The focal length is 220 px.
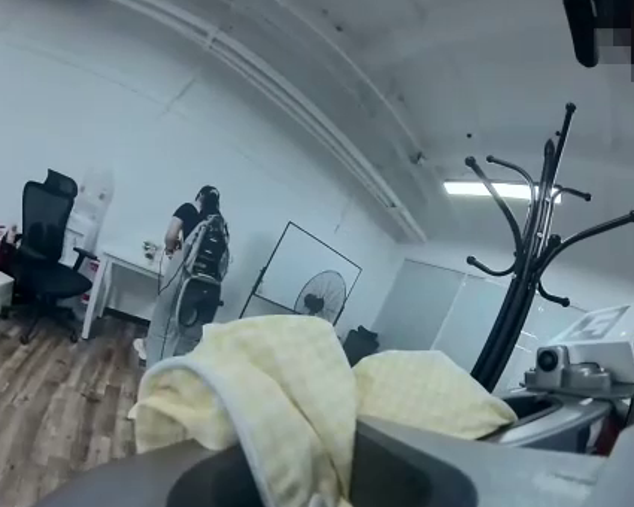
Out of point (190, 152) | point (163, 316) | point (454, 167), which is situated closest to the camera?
point (163, 316)

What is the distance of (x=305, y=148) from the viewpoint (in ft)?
8.846

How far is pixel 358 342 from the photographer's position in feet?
10.192

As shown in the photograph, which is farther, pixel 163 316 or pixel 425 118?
pixel 425 118

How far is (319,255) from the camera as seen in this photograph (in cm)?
262.7

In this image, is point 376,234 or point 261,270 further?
point 376,234

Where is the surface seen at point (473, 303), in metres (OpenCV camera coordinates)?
(2.013, 0.555, 2.500)

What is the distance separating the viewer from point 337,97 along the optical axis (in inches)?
101.79

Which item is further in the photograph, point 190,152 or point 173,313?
point 190,152

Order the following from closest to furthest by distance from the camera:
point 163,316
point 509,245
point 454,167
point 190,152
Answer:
point 163,316
point 190,152
point 509,245
point 454,167

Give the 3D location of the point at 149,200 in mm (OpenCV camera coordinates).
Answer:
(-1550, -567, 1864)

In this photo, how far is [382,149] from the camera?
3.004 metres

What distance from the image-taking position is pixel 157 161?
185.9 centimetres

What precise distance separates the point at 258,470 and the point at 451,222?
3909mm

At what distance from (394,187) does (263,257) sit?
2114 mm

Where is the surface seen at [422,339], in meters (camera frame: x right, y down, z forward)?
(1.461, 1.117, 2.736)

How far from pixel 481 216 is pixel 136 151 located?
4192mm

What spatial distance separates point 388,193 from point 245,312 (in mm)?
2264

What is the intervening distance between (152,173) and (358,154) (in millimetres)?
2057

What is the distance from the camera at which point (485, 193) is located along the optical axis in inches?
78.28

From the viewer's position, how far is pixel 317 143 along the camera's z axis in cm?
277.8

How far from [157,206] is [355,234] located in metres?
2.478

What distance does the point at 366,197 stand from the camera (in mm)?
3326
